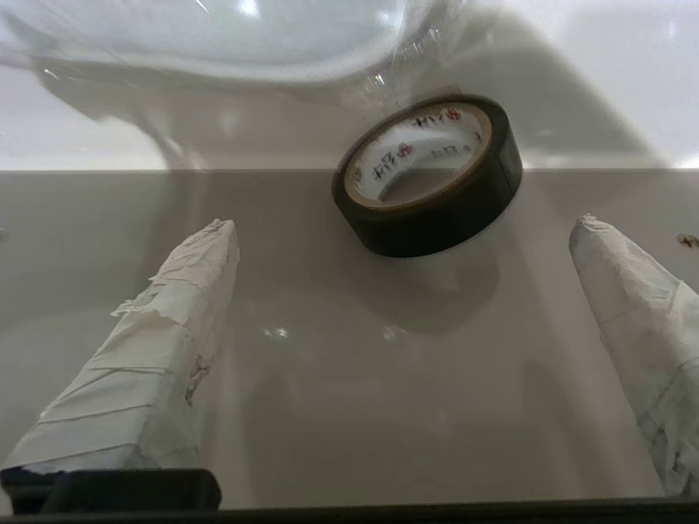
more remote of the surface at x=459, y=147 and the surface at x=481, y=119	surface at x=459, y=147
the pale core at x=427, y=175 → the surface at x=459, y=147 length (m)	0.020
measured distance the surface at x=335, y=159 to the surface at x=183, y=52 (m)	0.090
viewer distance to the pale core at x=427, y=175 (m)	0.213
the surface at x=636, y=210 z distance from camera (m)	0.190
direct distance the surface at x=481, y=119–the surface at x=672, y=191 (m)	0.097
